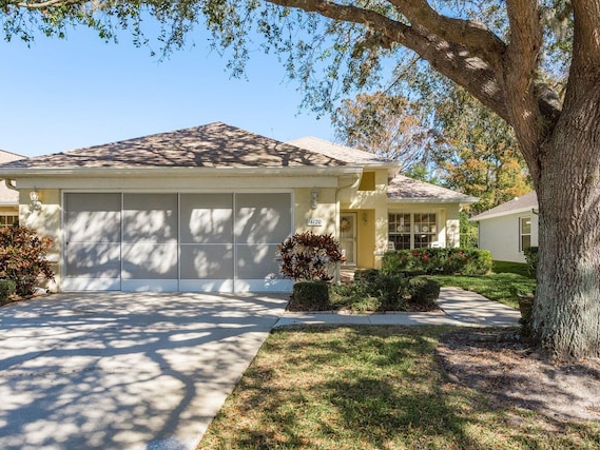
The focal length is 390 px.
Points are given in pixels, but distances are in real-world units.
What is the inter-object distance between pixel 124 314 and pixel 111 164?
3953mm

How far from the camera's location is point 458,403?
11.7 ft

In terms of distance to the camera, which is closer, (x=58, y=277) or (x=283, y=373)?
(x=283, y=373)

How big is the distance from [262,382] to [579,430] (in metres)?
2.75

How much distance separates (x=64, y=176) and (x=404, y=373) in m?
9.01

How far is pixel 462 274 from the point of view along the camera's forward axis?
47.5 feet

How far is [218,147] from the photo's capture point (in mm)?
10566

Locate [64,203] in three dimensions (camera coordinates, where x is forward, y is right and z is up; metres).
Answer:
(9.65, -5.89, 0.53)

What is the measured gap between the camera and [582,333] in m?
4.41

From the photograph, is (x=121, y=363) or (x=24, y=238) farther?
(x=24, y=238)

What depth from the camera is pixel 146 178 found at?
31.0ft

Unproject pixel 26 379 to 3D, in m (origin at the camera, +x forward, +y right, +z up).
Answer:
(4.08, -2.90, -1.65)

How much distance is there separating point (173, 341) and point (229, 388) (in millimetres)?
1925

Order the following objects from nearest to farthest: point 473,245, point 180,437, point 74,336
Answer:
point 180,437
point 74,336
point 473,245

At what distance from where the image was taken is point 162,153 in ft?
33.0

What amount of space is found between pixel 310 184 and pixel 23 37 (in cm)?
624

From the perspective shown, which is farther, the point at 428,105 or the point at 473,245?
the point at 473,245

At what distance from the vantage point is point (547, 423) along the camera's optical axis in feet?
10.7

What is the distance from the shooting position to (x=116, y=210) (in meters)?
9.72

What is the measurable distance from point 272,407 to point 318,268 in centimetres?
561

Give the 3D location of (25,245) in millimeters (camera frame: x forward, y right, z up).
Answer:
(8801, -6280, -460)

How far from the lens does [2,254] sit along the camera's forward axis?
8382 millimetres

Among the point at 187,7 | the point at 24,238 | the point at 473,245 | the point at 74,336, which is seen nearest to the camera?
the point at 74,336
